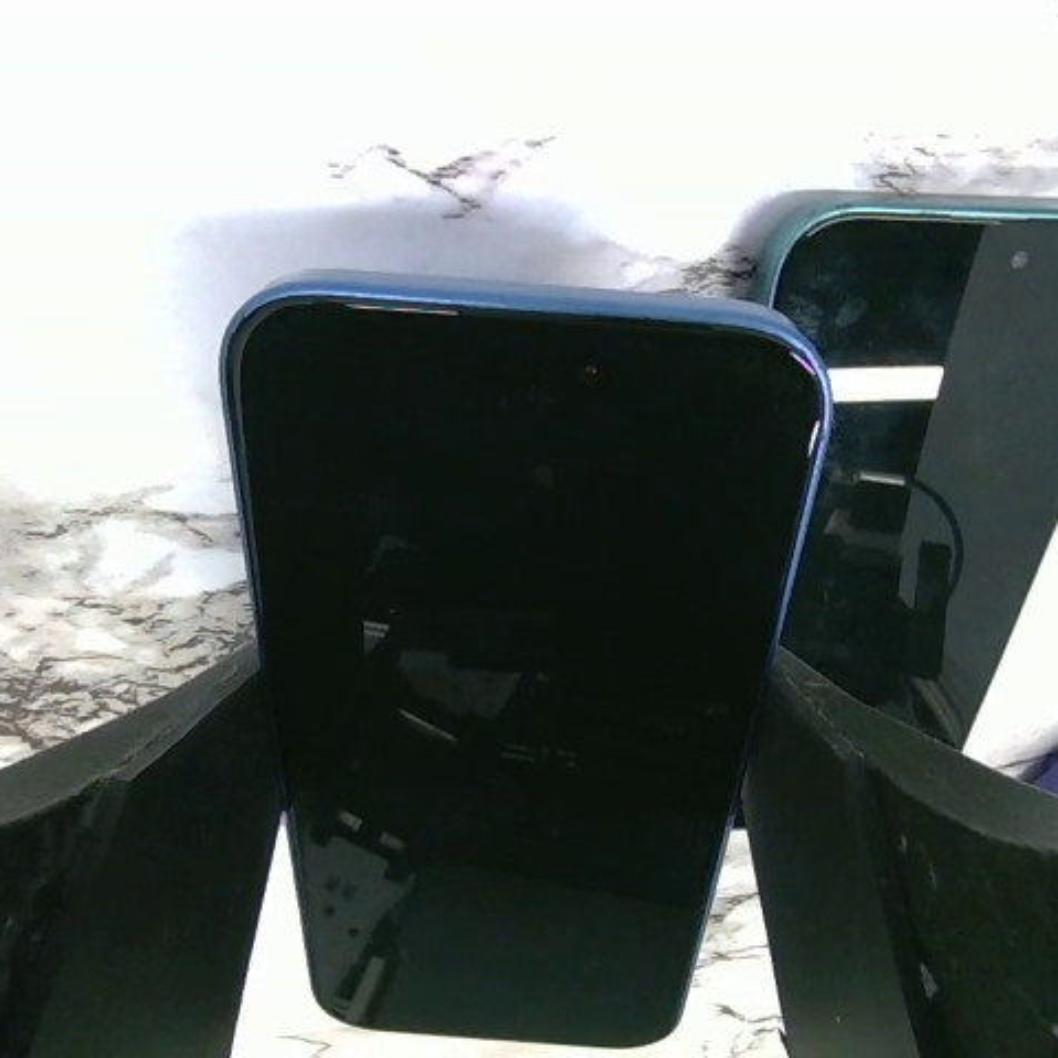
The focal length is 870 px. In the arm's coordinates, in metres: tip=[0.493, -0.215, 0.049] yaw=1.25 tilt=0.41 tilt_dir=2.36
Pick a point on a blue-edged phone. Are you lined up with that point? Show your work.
Blue-edged phone: pixel (527, 662)
Spot straight below the gripper: (517, 648)
Error right in the image ≈ -0.002 m
Error up in the image ≈ 0.014 m
Image right, in the arm's axes = (cos(yaw), sin(yaw)) = (cos(1.25), sin(1.25)) = (0.315, 0.949)
Image up, in the arm's axes = (-sin(yaw), cos(yaw)) = (-0.949, 0.315)
Move = error right × image right + error up × image up = -0.002 × (0.315, 0.949) + 0.014 × (-0.949, 0.315) = (-0.014, 0.003) m
New position = tip + move = (0.493, -0.215) + (-0.014, 0.003) = (0.479, -0.212) m
Length of the move = √((-0.014)² + 0.003²) = 0.014 m
Lined up (within 0.02 m)? 0.014 < 0.02, so yes
